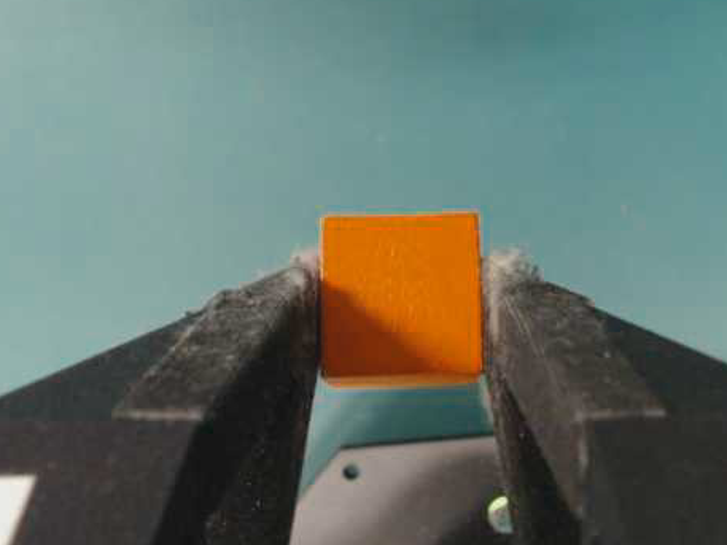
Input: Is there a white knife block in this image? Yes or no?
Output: no
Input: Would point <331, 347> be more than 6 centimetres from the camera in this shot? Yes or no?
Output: yes
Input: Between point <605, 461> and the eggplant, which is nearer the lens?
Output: not in view
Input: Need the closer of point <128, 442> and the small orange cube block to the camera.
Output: point <128, 442>
